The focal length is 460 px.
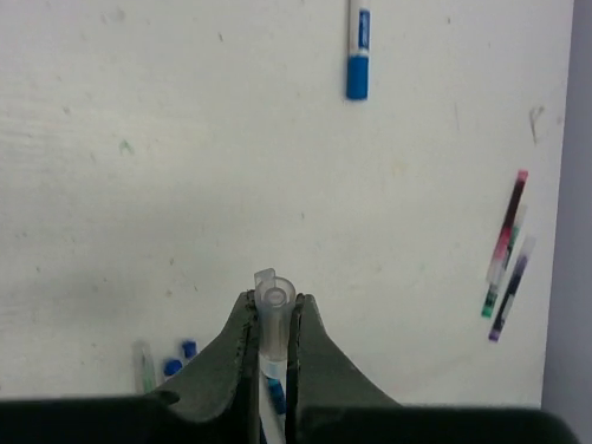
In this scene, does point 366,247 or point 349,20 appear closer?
point 349,20

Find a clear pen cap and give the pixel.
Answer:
(272, 324)

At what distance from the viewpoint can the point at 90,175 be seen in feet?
0.783

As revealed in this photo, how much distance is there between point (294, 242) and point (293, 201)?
0.029 m

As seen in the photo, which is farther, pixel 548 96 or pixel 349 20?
pixel 548 96

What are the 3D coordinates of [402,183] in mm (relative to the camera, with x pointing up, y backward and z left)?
(33, -397, -93)

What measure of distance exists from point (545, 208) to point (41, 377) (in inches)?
22.98

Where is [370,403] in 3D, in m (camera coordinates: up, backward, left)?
(-0.028, -0.069, -0.011)

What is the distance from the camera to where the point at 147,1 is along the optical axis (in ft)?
0.817

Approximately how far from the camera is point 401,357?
1.374 ft

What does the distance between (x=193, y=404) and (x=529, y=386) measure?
2.174ft

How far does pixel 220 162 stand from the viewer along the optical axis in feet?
0.935

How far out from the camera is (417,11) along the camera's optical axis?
390 millimetres

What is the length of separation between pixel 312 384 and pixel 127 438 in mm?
51

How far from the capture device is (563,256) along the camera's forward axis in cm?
65.4

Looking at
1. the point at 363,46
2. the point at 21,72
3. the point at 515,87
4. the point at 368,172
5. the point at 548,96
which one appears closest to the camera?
the point at 21,72

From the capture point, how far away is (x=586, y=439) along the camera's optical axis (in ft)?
2.108

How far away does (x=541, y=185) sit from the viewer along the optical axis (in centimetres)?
57.3
